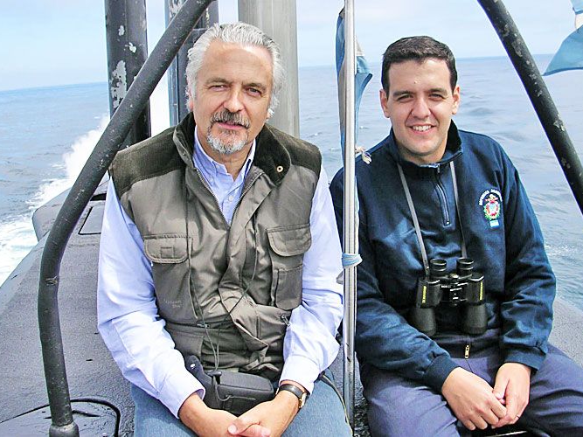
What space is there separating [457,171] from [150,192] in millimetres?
883

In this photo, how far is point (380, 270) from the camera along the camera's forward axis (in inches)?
81.0

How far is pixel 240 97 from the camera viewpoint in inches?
70.3

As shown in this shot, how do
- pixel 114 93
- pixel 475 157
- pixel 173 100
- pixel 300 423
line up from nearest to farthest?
pixel 300 423 < pixel 475 157 < pixel 114 93 < pixel 173 100

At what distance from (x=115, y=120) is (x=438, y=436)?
1088 millimetres

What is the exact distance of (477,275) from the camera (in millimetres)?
2002

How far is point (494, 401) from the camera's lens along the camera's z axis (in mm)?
1826

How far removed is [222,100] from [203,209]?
10.9 inches

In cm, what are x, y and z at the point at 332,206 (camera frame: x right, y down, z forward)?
(11, -3, 196)

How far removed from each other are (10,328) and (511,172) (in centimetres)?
214

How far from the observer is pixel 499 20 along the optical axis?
181 centimetres

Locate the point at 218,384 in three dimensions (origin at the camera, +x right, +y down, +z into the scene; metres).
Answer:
(-0.18, 0.40, 1.74)

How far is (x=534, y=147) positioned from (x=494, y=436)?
959 centimetres

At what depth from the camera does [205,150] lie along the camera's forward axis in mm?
1843

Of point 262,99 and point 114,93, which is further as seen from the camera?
point 114,93

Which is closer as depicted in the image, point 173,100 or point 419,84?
point 419,84

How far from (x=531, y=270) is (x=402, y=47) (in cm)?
73

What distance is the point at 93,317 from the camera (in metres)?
3.07

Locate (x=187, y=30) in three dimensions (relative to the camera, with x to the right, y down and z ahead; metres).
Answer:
(-0.23, -0.42, 1.60)

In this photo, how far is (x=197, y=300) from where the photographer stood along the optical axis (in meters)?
1.78

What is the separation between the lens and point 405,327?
1968 millimetres

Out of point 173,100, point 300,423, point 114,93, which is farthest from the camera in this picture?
point 173,100
